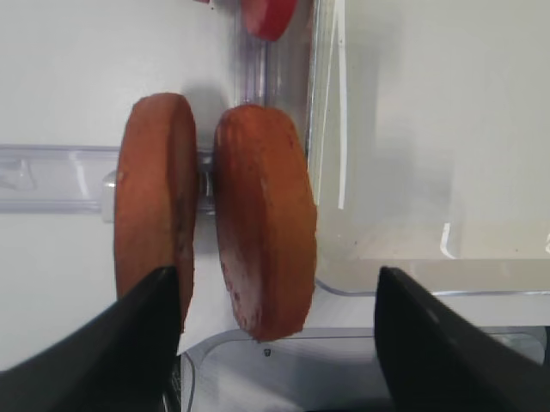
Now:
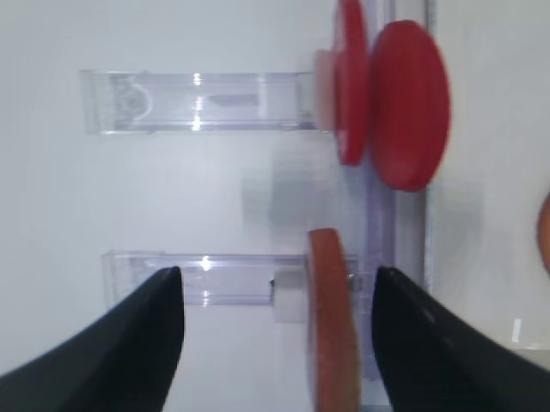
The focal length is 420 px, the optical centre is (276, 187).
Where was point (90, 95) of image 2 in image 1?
out of view
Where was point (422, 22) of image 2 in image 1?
out of view
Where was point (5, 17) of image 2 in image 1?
out of view
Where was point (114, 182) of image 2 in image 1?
out of view
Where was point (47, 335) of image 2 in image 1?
out of view
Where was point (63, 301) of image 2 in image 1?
out of view
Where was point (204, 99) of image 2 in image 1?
out of view
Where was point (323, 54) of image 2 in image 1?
out of view
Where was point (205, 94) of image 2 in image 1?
out of view
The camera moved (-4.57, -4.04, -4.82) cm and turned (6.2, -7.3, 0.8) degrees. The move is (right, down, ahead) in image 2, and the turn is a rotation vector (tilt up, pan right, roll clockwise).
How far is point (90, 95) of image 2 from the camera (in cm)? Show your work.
In image 1: out of view, so can't triangulate
Depth by eye ≈ 25.9 cm
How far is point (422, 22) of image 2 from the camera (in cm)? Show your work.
In image 1: out of view, so can't triangulate
Depth by eye ≈ 25.0 cm
